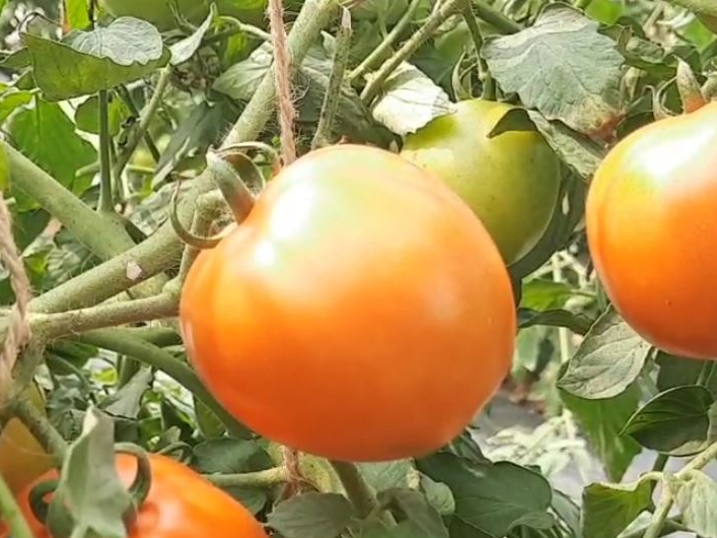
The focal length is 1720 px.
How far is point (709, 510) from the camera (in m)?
0.489
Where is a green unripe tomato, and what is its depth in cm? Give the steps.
Location: (494, 170)
Edge pixels: (443, 116), (547, 227)
Apparent span = √((547 − 443)² + (227 − 116)²) = 152 px
Physical span ≈ 4.8 cm
Distance = focal length × physical span ÷ apparent span = 1720 × 4.8 ÷ 152 = 54.3 cm
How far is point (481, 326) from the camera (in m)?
0.379
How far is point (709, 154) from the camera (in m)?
0.449
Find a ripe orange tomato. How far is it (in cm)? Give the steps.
Location: (353, 309)
Edge pixels: (182, 315), (513, 306)
Apparent span = √((513 − 182)² + (315 − 306)²) = 331 px
Physical span ≈ 7.3 cm
Distance = focal length × physical span ÷ apparent span = 1720 × 7.3 ÷ 331 = 37.9 cm
